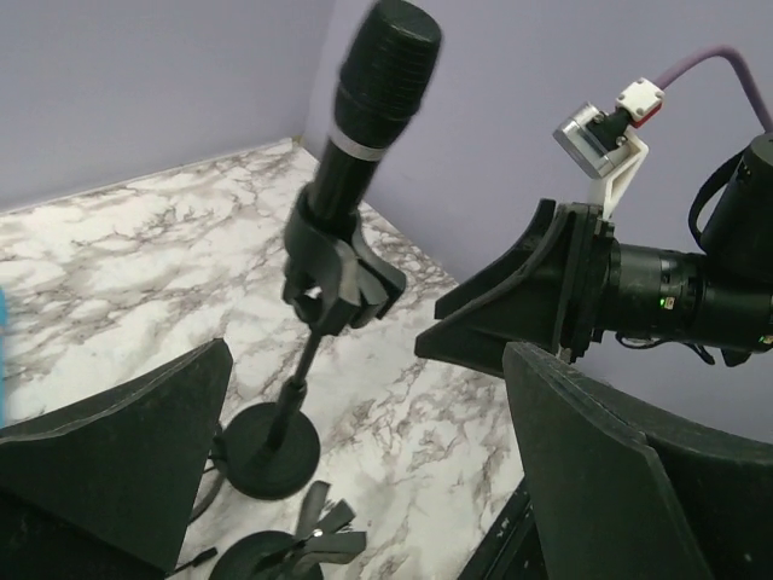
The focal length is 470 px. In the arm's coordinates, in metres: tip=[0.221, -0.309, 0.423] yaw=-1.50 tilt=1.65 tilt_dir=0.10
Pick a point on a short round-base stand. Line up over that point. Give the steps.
Short round-base stand: at (230, 562)
Spot straight below the gripper: below the image
Error right in the image ≈ -0.007 m
Error up in the image ≈ 0.040 m
Image right, in the arm's axes = (cos(yaw), sin(yaw)) = (cos(-1.50), sin(-1.50)) = (0.071, -0.997)
Image up, in the arm's axes = (-sin(yaw), cos(yaw)) = (0.997, 0.071)
Move = error right × image right + error up × image up = -0.007 × (0.071, -0.997) + 0.040 × (0.997, 0.071) = (0.039, 0.010) m
New position = tip + move = (0.221, -0.309) + (0.039, 0.010) = (0.260, -0.299) m
Length of the move = √(0.039² + 0.010²) = 0.040 m
Lined up to begin with (within 0.02 m)? 0.040 ≥ 0.02, so no
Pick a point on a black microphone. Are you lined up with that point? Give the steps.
Black microphone: at (388, 67)
Spot straight below the gripper: below the image
Error right in the image ≈ -0.009 m
Error up in the image ≈ 0.134 m
Image right, in the arm's axes = (cos(yaw), sin(yaw)) = (cos(-1.50), sin(-1.50)) = (0.071, -0.997)
Image up, in the arm's axes = (-sin(yaw), cos(yaw)) = (0.997, 0.071)
Move = error right × image right + error up × image up = -0.009 × (0.071, -0.997) + 0.134 × (0.997, 0.071) = (0.133, 0.018) m
New position = tip + move = (0.221, -0.309) + (0.133, 0.018) = (0.354, -0.291) m
Length of the move = √(0.133² + 0.018²) = 0.134 m
Lined up (within 0.02 m)? 0.134 ≥ 0.02, so no
